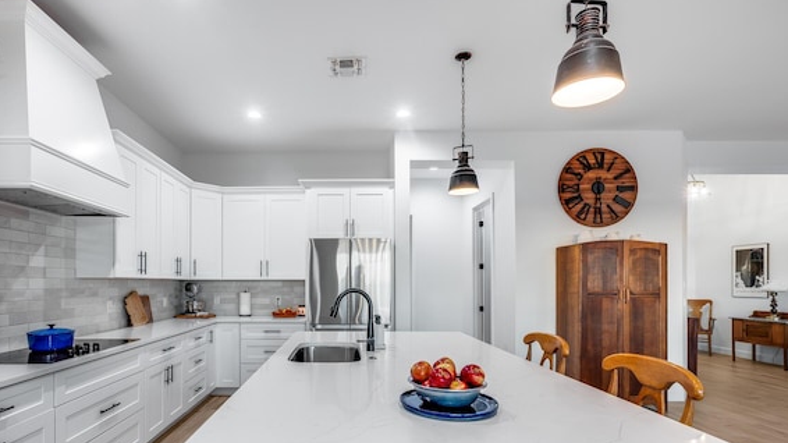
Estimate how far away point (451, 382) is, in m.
1.253
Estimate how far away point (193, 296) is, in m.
4.859
